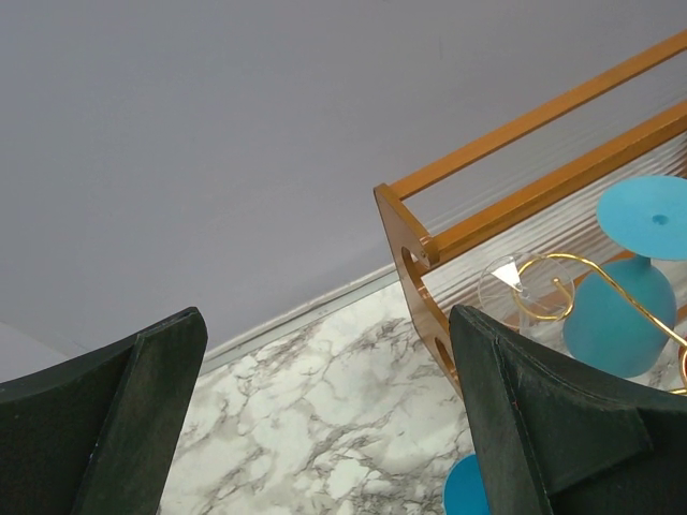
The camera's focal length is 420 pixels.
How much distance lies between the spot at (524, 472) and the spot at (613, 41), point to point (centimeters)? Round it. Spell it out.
Seventy centimetres.
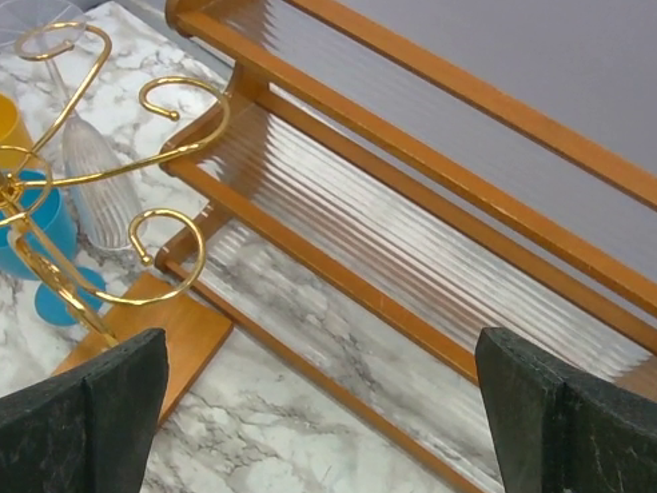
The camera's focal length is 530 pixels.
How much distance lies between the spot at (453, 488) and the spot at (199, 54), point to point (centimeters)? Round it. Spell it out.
Seventy-one centimetres.
